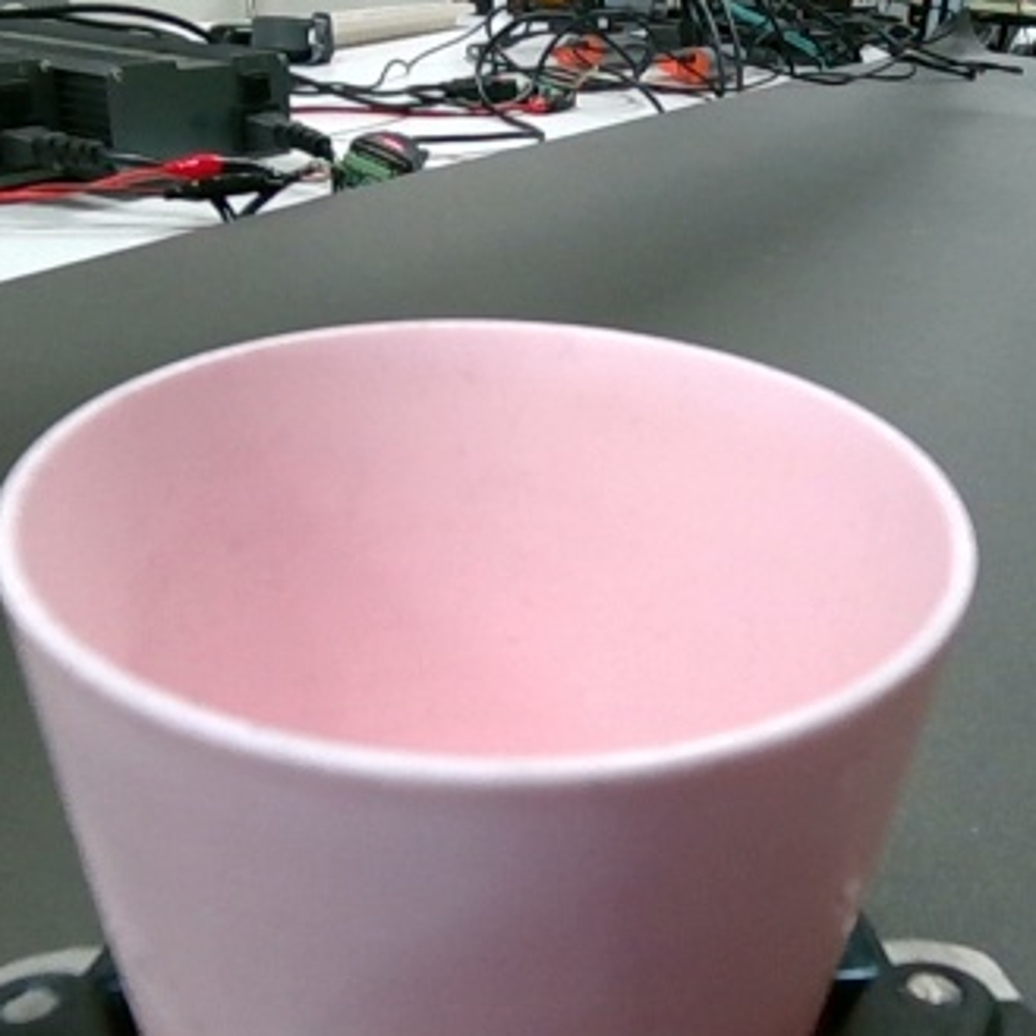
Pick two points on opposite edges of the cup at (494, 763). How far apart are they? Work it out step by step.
Physical size ≈ 5.7 cm
Edge pixels: (55, 763), (905, 763)
Size in pixels = 905 - 55 = 850 px
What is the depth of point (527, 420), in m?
0.132
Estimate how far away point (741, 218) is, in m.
0.578
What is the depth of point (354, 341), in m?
0.122
